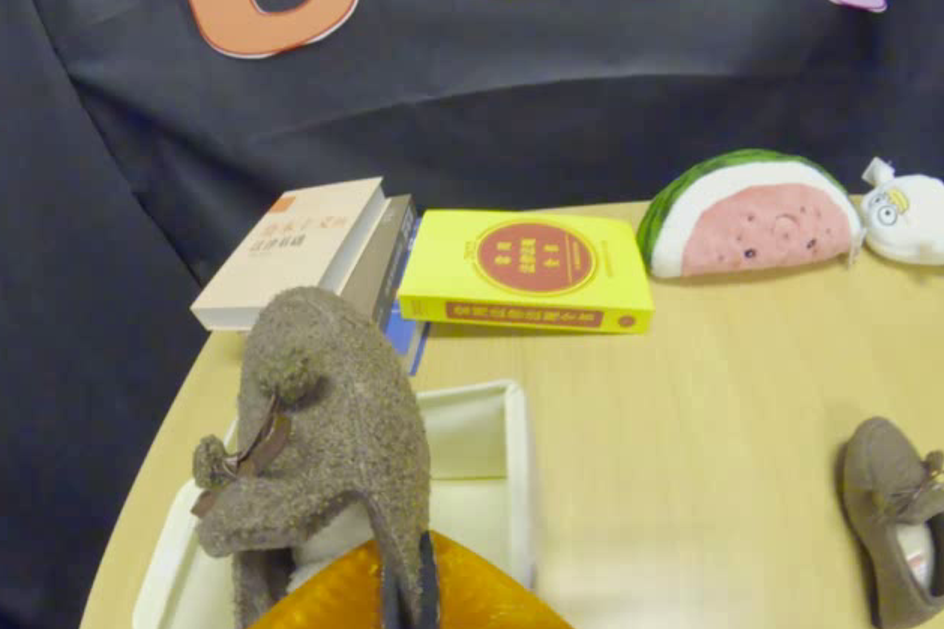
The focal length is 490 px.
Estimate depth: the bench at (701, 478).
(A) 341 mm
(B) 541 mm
A
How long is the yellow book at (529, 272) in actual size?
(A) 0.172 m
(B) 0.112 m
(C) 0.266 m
C
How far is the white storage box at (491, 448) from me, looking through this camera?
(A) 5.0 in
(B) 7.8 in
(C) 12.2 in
C
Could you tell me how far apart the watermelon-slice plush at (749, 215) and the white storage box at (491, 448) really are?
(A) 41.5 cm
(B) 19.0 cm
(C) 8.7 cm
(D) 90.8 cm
A
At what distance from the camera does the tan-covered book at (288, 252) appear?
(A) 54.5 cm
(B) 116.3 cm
A
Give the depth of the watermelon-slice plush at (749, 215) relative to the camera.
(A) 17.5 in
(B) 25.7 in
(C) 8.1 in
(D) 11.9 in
A
